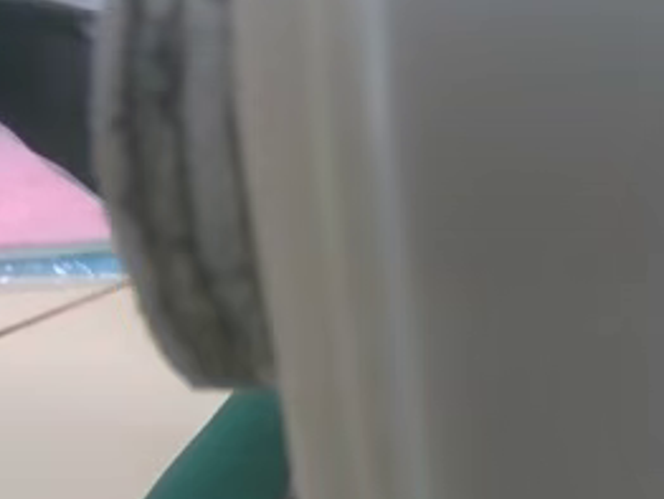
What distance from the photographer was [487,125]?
51 mm

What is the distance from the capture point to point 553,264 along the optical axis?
0.05 metres

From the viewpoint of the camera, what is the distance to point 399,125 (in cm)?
5.1

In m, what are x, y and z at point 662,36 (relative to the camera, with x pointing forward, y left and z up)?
(0.050, -0.016, 0.011)

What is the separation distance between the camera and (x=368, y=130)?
51mm

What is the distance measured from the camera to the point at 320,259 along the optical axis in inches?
2.05

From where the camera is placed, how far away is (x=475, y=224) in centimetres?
5.2

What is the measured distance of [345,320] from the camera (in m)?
0.05

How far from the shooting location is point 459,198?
0.169 feet

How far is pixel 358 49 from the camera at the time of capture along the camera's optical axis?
51 millimetres
